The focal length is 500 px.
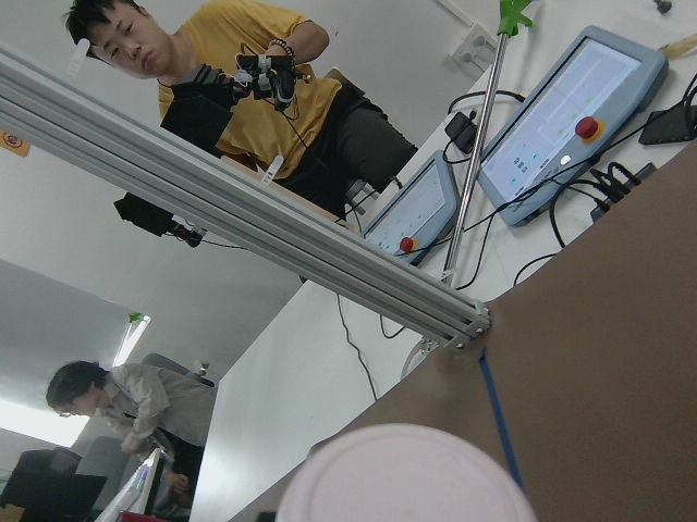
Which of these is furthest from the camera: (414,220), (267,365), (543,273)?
(267,365)

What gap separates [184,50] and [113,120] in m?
1.198

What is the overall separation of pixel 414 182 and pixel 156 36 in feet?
2.883

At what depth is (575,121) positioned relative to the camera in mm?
744

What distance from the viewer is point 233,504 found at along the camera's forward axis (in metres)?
1.229

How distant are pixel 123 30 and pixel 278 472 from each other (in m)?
1.210

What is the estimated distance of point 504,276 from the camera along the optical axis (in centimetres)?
77.5

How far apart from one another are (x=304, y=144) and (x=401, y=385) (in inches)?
42.15

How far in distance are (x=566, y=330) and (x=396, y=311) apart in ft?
0.582

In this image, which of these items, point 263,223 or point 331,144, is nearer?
point 263,223

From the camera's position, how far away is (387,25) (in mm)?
2185

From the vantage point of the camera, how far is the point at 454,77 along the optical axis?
2352 mm

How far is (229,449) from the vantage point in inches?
55.83

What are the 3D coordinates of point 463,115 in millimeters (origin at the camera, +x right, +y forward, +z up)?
(242, 1073, 306)

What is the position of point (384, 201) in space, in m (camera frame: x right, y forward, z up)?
(0.088, 1.261, 0.145)

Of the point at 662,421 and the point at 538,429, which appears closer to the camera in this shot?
the point at 662,421

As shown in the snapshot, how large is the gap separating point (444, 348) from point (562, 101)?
445 mm

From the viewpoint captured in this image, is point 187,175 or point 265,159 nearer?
point 187,175

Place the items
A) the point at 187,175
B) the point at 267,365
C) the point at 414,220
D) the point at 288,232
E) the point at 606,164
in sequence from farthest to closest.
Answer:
1. the point at 267,365
2. the point at 414,220
3. the point at 606,164
4. the point at 288,232
5. the point at 187,175

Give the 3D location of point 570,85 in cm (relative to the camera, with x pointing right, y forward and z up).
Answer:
(34.6, 78.9, 27.4)

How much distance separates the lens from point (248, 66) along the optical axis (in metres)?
1.077

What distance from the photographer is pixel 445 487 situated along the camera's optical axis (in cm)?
14.1

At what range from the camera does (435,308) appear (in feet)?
1.870
